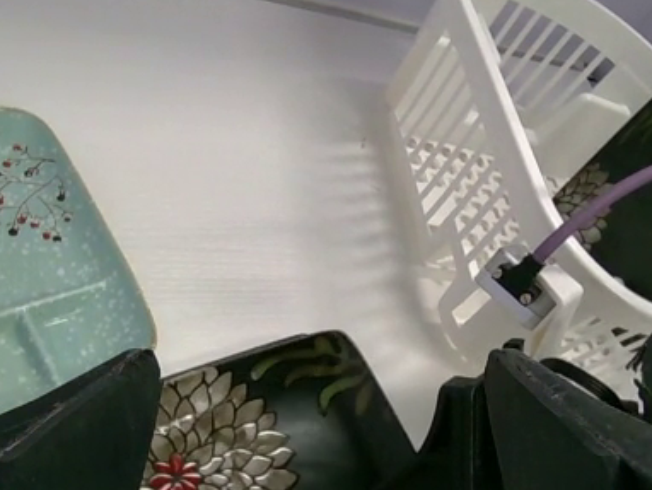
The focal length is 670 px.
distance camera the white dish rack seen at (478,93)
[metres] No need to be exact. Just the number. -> 0.49
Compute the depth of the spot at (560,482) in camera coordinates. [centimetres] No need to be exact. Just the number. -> 10
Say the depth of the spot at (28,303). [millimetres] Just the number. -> 388
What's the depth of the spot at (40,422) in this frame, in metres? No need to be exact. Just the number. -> 0.10
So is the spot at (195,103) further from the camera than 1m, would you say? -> no
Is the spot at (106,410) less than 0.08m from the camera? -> no
